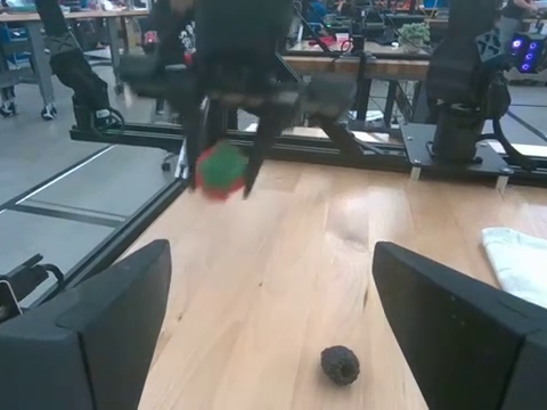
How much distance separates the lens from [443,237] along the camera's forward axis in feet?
1.32

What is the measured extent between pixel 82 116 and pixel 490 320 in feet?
2.30

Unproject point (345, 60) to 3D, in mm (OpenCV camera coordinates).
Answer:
(316, -642, 1662)

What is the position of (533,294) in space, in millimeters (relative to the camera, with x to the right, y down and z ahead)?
(208, 72, 316)

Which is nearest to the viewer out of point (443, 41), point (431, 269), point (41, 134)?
point (431, 269)

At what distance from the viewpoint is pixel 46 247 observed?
1.67 metres

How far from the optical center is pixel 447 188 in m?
0.51

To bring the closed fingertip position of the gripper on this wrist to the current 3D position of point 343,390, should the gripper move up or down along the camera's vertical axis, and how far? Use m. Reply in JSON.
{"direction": "down", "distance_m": 0.099}

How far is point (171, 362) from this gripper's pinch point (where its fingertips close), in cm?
17.6

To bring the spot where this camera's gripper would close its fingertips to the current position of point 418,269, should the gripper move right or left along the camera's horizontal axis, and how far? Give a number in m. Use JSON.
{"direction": "right", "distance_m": 0.034}

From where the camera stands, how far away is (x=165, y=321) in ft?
0.91

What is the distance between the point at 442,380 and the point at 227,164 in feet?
0.71

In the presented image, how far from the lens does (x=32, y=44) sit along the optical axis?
11.221 ft

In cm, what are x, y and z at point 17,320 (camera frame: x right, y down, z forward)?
(-4.3, 1.9, 5.7)

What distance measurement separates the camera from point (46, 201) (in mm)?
2092

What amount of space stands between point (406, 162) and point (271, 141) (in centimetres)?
32.4

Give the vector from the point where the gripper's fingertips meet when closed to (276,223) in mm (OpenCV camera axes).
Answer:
(2, 3, 304)

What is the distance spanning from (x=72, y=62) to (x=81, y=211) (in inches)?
64.42

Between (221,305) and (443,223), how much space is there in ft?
0.89

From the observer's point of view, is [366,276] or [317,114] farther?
[366,276]

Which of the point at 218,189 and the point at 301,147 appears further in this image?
the point at 301,147

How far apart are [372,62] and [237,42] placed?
5.131 feet

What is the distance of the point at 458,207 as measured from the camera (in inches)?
18.19

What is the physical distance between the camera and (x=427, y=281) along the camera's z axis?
0.278 ft

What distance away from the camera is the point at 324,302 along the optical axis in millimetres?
307

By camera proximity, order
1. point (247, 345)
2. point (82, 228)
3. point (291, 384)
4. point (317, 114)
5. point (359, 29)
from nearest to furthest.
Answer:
point (291, 384) < point (247, 345) < point (317, 114) < point (359, 29) < point (82, 228)

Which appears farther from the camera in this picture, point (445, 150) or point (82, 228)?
point (82, 228)
